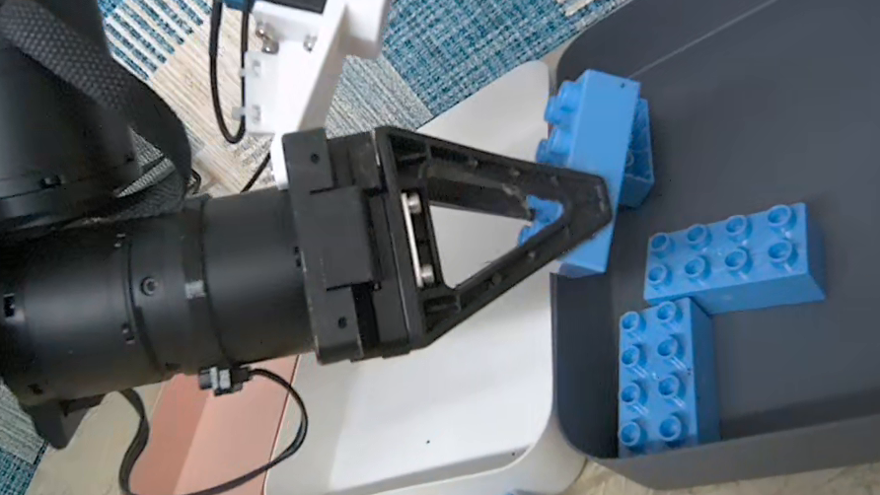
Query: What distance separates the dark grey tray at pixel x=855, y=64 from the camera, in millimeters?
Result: 309 mm
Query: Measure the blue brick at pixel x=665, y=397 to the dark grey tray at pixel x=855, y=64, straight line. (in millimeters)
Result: 183 mm
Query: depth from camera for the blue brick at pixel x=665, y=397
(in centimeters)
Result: 25.3 cm
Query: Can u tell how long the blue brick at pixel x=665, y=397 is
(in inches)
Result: 2.3 in
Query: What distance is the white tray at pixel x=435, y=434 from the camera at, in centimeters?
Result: 36.6 cm
